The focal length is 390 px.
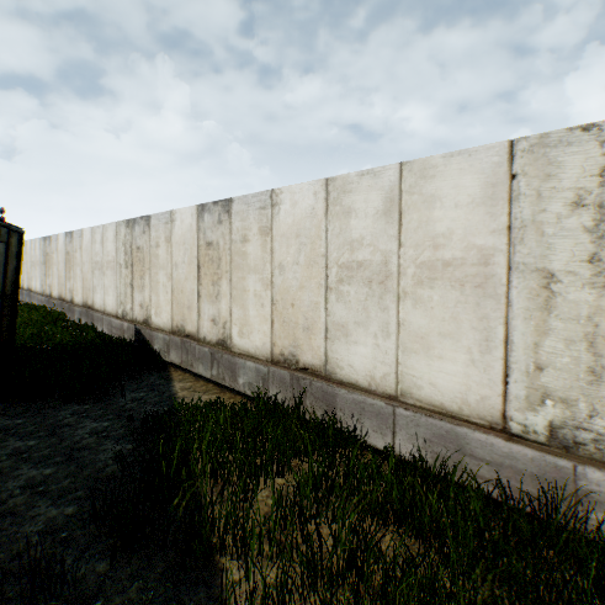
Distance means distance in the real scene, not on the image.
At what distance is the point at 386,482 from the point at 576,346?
7.23ft

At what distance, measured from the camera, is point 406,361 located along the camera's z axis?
4.96m

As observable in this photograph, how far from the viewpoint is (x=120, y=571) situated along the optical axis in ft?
11.0

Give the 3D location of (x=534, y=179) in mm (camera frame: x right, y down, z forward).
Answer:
(2200, -1186, 3836)

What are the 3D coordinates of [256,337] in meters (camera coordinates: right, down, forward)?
(-0.83, 0.60, 7.03)

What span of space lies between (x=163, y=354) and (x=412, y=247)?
7104 millimetres

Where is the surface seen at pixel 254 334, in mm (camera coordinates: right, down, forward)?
(-878, 560, 7076)

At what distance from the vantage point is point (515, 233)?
13.1 feet

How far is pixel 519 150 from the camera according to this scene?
3899mm

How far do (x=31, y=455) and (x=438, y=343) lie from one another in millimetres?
5396

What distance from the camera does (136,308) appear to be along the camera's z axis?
10.9 meters

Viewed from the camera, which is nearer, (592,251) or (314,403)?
(592,251)

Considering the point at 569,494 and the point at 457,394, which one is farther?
the point at 457,394

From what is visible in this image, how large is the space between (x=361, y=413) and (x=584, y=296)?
115 inches

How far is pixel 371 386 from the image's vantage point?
5349 millimetres

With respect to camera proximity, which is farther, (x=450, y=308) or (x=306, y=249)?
(x=306, y=249)

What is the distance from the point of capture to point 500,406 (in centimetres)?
423

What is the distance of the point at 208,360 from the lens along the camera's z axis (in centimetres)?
816

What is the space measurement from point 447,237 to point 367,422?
102 inches

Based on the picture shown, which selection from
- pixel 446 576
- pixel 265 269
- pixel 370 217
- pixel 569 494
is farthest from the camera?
pixel 265 269

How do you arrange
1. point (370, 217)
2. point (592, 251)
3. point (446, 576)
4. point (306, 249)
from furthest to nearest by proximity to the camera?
point (306, 249), point (370, 217), point (592, 251), point (446, 576)

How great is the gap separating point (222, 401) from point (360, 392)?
3.02 metres

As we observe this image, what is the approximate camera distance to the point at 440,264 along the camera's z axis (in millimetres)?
4551
